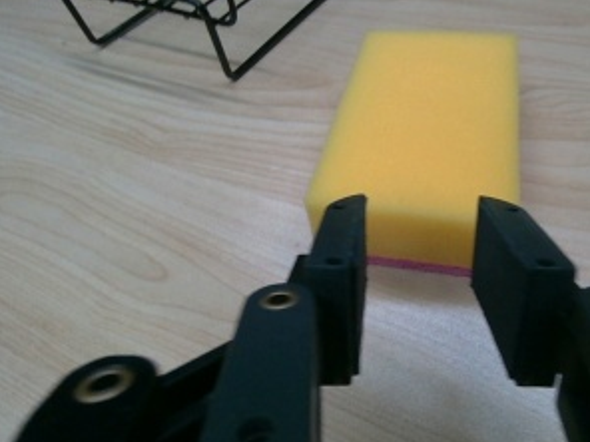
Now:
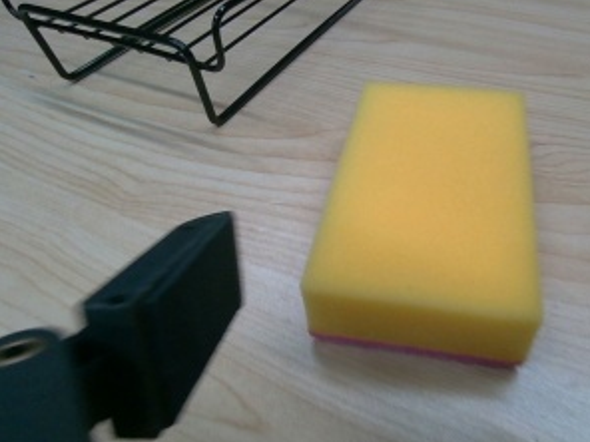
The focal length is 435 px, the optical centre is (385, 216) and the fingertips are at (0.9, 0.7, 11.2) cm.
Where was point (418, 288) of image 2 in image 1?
[407, 200]
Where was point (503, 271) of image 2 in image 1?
[486, 186]
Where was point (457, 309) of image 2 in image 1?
[442, 217]
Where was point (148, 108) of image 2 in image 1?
[170, 68]
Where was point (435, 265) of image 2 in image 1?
[423, 182]
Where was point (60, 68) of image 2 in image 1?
[90, 34]
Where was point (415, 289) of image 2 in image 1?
[404, 201]
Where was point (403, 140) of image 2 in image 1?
[400, 78]
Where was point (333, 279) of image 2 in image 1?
[332, 196]
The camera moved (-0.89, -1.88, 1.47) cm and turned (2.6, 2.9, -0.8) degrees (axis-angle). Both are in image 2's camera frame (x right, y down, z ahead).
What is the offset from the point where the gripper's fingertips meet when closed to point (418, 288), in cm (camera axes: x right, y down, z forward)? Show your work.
Match in image 1: (407, 200)
Lens distortion: small
Without the rotation = (407, 200) rotated by (-2.6, -2.9, 0.8) degrees = (385, 220)
Shift in y = 220 - 288 = -68 px
Pixels from centre = 220 - 216 = 4 px
Depth = (focal length * move down - pixels from centre * move ahead) / shift = (435 * (-1.88) - 4 * 1.47) / (-68) = (-817.8 - 5.88) / (-68) = -823.68 / (-68) = 12.1 cm
Right of the camera = (x - centre x) * depth / focal length = (418 - 385) * 12.1 / 435 = 0.9 cm
Down from the camera = (y - centre y) * depth / focal length = (288 - 216) * 12.1 / 435 = 2.0 cm
Offset = (right, down, depth) - fingertips = (0.9, 2.0, 12.1) - (0.9, 0.7, 11.2) = (0.0, 1.3, 0.9) cm
Would the fingertips close on that exact spot? maybe
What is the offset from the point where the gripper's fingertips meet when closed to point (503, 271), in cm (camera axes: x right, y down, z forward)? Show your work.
Match in image 1: (486, 186)
Lens distortion: small
Without the rotation = (486, 186) rotated by (-2.6, -2.9, 0.8) degrees = (463, 207)
Shift in y = 207 - 271 = -64 px
Pixels from centre = 207 - 216 = -9 px
Depth = (focal length * move down - pixels from centre * move ahead) / shift = (435 * (-1.88) - (-9) * 1.47) / (-64) = (-817.8 - (-13.23)) / (-64) = -804.57 / (-64) = 12.6 cm
Right of the camera = (x - centre x) * depth / focal length = (503 - 385) * 12.6 / 435 = 3.4 cm
Down from the camera = (y - centre y) * depth / focal length = (271 - 216) * 12.6 / 435 = 1.6 cm
Offset = (right, down, depth) - fingertips = (3.4, 1.6, 12.6) - (0.9, 0.7, 11.2) = (2.5, 0.9, 1.4) cm
Would the fingertips close on that exact spot? maybe
